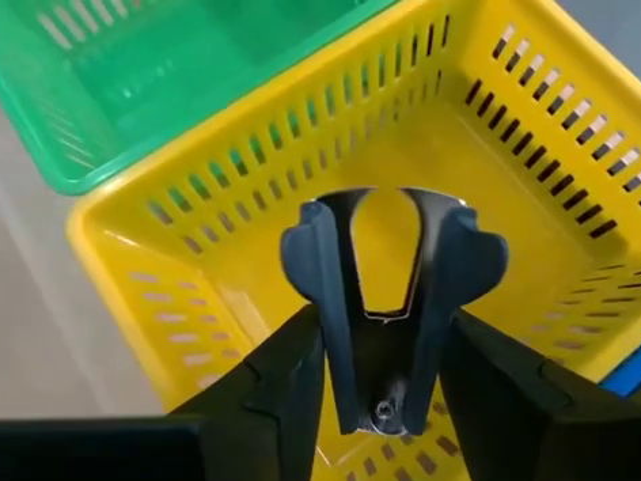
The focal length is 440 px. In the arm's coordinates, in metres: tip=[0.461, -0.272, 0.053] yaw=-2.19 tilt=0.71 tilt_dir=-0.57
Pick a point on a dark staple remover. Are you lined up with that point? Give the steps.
Dark staple remover: pixel (383, 359)
Spot straight below the gripper: (386, 319)
Gap right in the picture: about -0.001 m
Gap up in the picture: about -0.011 m
Picture right, in the arm's axes = (cos(yaw), sin(yaw)) = (cos(-2.19), sin(-2.19)) = (-0.580, -0.814)
Picture up, in the arm's axes = (-sin(yaw), cos(yaw)) = (0.814, -0.580)
Move = gap right * picture right + gap up * picture up = -0.001 * (-0.580, -0.814) + (-0.011) * (0.814, -0.580) = (-0.008, 0.007) m
Goal = tip + move = (0.461, -0.272) + (-0.008, 0.007) = (0.453, -0.265) m
Length of the move = sqrt((-0.008)^2 + 0.007^2) = 0.011 m
Lined up (within 0.02 m)? 0.011 < 0.02, so yes
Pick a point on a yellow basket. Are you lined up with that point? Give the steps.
Yellow basket: pixel (581, 216)
Spot straight below the gripper: (386, 319)
Gap right in the picture: about 0.076 m
Gap up in the picture: about 0.045 m
Picture right, in the arm's axes = (cos(yaw), sin(yaw)) = (cos(-2.19), sin(-2.19)) = (-0.580, -0.814)
Picture up, in the arm's axes = (-sin(yaw), cos(yaw)) = (0.814, -0.580)
Move = gap right * picture right + gap up * picture up = 0.076 * (-0.580, -0.814) + 0.045 * (0.814, -0.580) = (-0.007, -0.088) m
Goal = tip + move = (0.461, -0.272) + (-0.007, -0.088) = (0.454, -0.360) m
Length of the move = sqrt((-0.007)^2 + (-0.088)^2) = 0.088 m
Lined up (within 0.02 m)? 0.088 >= 0.02, so no
